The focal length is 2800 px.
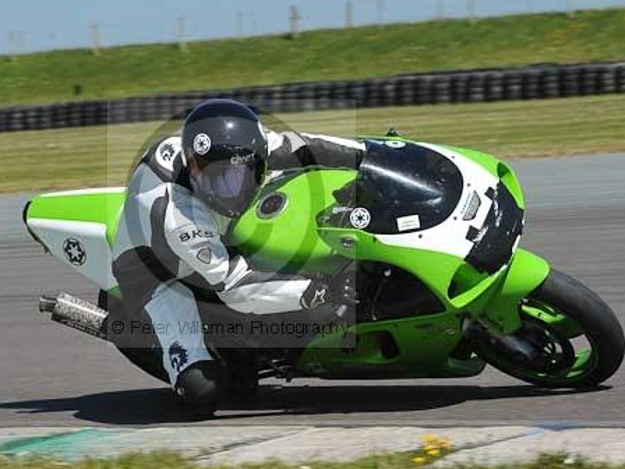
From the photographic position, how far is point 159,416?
45.0 feet

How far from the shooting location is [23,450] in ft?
40.2

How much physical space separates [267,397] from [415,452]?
3317 mm

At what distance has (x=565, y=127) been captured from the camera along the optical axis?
141ft

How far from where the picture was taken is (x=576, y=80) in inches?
2178

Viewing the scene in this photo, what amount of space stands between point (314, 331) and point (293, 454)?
160cm

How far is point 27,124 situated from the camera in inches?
2503

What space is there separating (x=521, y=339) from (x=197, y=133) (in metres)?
1.79

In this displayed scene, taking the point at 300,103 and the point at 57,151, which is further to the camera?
the point at 57,151

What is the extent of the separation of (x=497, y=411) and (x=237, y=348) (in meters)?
1.47

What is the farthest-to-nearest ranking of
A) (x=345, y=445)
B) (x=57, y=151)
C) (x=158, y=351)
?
(x=57, y=151)
(x=158, y=351)
(x=345, y=445)

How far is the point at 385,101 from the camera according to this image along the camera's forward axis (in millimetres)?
59215

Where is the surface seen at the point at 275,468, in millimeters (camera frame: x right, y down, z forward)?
(-143, 901, 10785)

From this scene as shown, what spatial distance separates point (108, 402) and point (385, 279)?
248cm

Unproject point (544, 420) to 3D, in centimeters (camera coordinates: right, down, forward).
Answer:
(99, 80, 1200)

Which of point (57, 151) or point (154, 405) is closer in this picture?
point (154, 405)

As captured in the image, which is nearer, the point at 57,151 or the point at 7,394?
the point at 7,394

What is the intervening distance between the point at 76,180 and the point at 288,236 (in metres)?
26.6

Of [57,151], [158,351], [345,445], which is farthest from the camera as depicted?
[57,151]

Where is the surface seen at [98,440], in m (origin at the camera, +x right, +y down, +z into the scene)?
(-0.96, 0.92, 12.48)

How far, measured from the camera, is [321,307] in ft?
41.4

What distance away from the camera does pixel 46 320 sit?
740 inches

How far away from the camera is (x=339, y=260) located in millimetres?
12533
